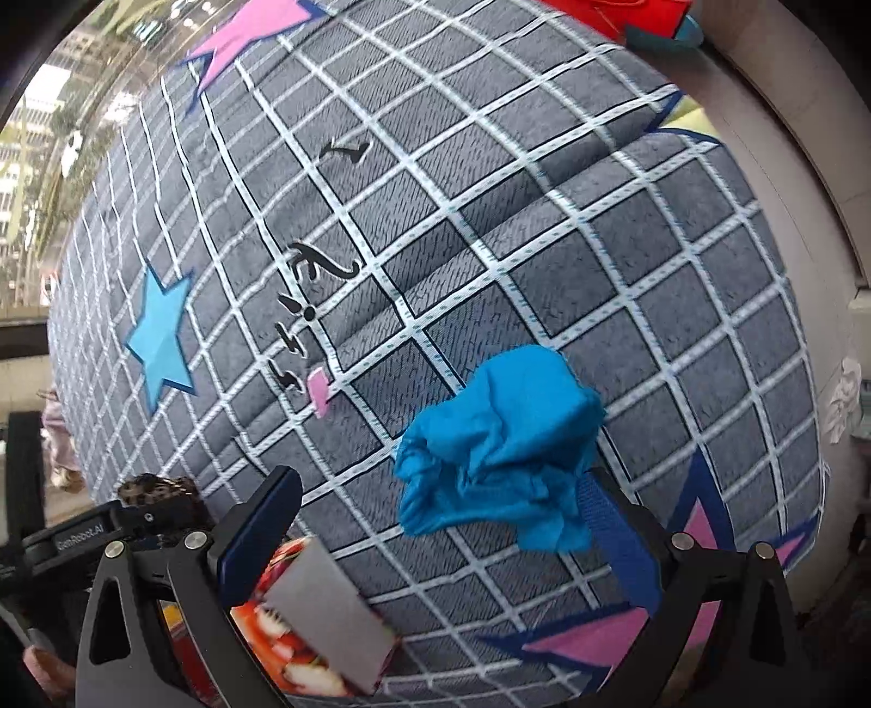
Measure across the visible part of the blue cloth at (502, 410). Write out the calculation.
Physical size ≈ 5.9 cm
Endpoints: (491, 520), (509, 351)
Size in the image = √((509 − 491)² + (520 − 351)²) = 170 px
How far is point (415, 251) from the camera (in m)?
0.143
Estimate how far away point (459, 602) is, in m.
0.158
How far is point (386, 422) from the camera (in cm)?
15.6
